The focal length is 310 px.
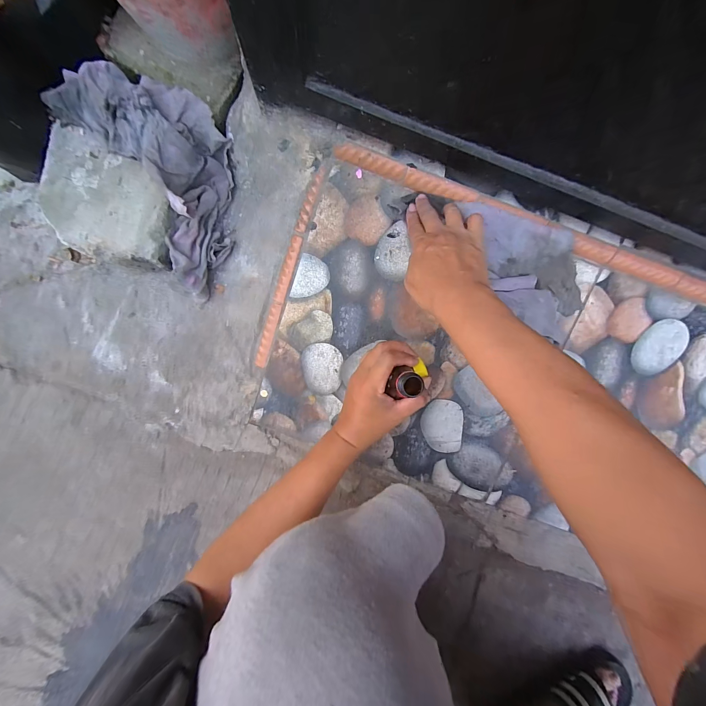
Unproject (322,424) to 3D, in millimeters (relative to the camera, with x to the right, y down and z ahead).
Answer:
(-48, 112, 481)

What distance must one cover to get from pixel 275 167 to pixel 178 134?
137 millimetres

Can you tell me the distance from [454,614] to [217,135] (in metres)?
0.83

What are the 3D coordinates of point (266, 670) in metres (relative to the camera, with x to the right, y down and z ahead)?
(-0.041, 0.150, 0.146)

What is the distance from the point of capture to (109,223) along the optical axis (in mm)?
432

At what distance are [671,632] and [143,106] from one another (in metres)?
0.68

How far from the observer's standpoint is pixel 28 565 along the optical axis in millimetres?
468

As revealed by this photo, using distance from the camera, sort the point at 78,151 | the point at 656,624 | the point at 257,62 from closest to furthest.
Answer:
the point at 656,624
the point at 257,62
the point at 78,151

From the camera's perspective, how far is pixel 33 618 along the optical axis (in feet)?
1.58

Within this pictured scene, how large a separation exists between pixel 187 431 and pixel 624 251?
0.68 metres

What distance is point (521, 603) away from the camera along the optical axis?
20.88 inches

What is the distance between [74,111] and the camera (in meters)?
0.42

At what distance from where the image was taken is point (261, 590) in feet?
0.60

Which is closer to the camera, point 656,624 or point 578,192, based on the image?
point 656,624

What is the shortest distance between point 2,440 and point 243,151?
1.889 ft

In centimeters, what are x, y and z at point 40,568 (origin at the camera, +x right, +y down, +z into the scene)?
(-46.8, 32.3, 46.3)

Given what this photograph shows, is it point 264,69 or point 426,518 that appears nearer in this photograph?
point 426,518

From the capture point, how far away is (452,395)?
1.527ft

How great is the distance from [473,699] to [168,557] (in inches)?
22.36

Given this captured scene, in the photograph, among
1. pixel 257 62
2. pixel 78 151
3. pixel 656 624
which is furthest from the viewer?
pixel 78 151

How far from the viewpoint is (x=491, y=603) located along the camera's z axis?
1.740ft

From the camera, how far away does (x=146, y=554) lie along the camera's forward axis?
1.606ft

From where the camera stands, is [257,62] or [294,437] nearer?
[257,62]
